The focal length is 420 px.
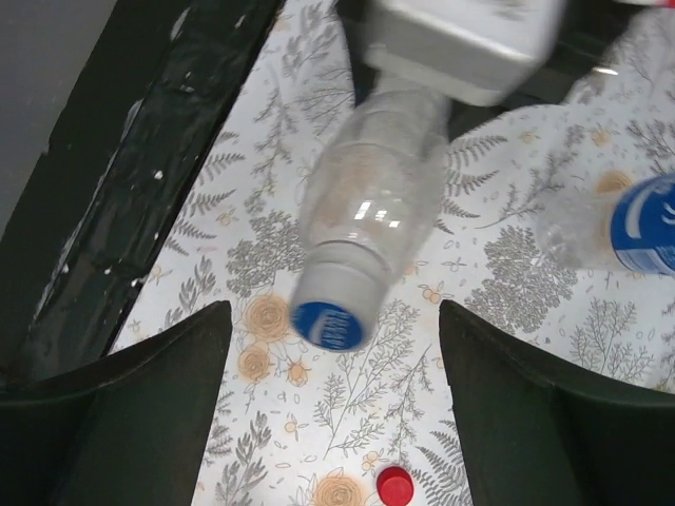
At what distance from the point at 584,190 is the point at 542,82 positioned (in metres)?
0.26

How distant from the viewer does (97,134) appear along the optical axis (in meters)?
0.35

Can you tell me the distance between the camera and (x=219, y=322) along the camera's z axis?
0.14m

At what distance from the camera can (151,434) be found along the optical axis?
0.288ft

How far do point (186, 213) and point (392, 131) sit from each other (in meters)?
0.23

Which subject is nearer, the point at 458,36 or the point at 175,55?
the point at 458,36

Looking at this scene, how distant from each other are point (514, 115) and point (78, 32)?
38.1cm

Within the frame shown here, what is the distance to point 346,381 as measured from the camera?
362 mm

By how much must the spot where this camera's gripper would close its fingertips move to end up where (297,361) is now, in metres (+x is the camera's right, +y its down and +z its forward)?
(-0.033, 0.071, 0.210)

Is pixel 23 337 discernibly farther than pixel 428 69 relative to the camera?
Yes

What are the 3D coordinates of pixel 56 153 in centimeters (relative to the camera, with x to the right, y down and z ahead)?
(-23.8, -8.8, 34.7)

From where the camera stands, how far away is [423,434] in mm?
365

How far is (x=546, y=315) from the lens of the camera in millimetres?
368

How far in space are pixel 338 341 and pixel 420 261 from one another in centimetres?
23.9

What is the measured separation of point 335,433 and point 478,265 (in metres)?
0.19

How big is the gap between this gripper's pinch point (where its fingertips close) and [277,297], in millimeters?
215

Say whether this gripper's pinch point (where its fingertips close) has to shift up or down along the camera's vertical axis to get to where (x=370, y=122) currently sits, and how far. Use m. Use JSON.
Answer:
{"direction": "up", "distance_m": 0.077}

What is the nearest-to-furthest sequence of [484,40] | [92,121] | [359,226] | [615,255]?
[484,40] → [359,226] → [615,255] → [92,121]

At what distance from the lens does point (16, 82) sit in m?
0.35

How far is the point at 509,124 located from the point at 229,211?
25.6 centimetres

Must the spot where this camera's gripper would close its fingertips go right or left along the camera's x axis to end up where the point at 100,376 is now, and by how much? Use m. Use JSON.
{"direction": "left", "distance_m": 0.047}

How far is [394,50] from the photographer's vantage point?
0.10 meters

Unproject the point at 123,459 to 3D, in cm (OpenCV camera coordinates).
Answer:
(-4.0, 3.8, 7.7)

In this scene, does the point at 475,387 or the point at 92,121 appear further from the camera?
the point at 92,121

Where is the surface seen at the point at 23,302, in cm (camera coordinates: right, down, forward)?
(-26.7, 3.8, 34.9)

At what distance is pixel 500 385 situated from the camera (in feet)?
0.30

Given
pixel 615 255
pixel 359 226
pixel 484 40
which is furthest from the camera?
pixel 615 255
